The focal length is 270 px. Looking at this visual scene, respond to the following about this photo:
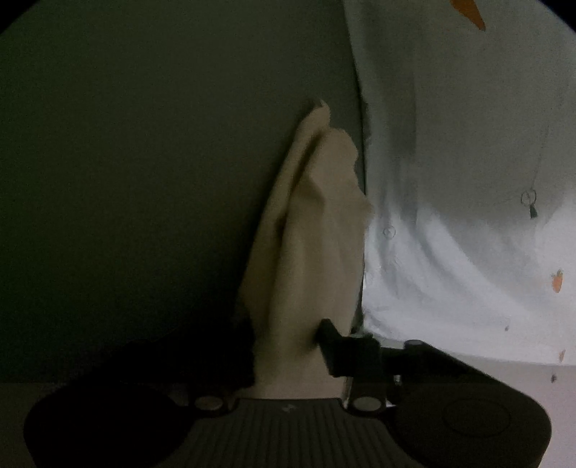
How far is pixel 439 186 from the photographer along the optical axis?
38.8cm

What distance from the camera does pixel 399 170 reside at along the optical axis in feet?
1.311

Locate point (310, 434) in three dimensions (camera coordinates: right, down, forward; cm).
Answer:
(0.4, 3.8, 4.9)

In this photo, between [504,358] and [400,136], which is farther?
[504,358]

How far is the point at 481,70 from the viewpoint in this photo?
21.1cm

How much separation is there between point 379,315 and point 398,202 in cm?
35.9

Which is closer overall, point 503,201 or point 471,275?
point 503,201

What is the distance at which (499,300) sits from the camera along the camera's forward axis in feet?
1.554

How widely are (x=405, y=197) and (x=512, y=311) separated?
40.3 cm

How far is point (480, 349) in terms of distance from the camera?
645 mm

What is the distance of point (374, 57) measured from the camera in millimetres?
276

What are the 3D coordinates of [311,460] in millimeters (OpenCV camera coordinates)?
(4, 41, 42)

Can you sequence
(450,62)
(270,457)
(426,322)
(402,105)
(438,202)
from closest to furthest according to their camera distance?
(270,457) → (450,62) → (402,105) → (438,202) → (426,322)

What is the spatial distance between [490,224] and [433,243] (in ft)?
0.410

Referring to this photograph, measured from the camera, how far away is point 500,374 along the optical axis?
2.112 feet

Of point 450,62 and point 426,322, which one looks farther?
point 426,322

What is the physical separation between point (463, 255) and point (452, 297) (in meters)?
0.134

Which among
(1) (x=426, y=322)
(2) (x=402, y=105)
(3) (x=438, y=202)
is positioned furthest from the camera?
(1) (x=426, y=322)

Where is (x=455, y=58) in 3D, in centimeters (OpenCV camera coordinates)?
(20.2, -24.6, 22.0)

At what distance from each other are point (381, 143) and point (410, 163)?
5.7 centimetres

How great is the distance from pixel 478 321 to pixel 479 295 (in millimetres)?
115

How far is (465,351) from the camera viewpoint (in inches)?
26.69

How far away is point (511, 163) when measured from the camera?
0.276 meters
